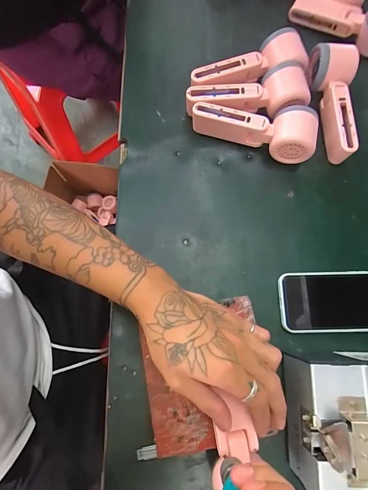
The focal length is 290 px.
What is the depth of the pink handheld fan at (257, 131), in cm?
39.8
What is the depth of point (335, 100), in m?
0.39
